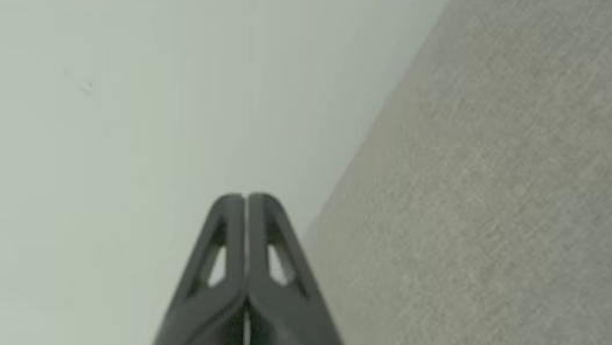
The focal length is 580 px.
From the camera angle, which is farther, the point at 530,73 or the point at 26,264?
the point at 26,264

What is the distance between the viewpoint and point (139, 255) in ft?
2.541

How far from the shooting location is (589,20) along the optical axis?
0.255 m

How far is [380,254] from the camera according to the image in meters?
0.360

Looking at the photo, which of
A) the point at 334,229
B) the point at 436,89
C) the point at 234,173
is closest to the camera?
the point at 436,89

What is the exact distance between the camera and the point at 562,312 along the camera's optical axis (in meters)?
0.216

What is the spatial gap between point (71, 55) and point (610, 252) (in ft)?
1.830

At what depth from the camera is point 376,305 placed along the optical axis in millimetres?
340

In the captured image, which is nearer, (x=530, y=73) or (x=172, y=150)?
(x=530, y=73)

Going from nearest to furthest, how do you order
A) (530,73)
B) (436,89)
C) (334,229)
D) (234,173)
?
(530,73) < (436,89) < (334,229) < (234,173)

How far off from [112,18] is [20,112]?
17.1 centimetres

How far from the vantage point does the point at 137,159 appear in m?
0.685

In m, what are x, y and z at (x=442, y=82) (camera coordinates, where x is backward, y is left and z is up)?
(-0.364, -0.083, 0.056)

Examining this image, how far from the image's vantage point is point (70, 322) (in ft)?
2.787

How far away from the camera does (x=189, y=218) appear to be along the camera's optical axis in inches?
29.05

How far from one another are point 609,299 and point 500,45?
15.7 centimetres

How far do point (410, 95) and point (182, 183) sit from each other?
385 millimetres

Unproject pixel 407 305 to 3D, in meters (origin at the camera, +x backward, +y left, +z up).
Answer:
(-0.310, -0.053, -0.070)

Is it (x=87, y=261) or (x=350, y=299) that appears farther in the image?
(x=87, y=261)

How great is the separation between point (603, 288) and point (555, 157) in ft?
0.197

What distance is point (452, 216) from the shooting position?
29.7 centimetres

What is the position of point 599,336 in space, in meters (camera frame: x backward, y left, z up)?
(-0.200, -0.097, -0.054)

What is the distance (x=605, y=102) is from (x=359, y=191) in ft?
0.730
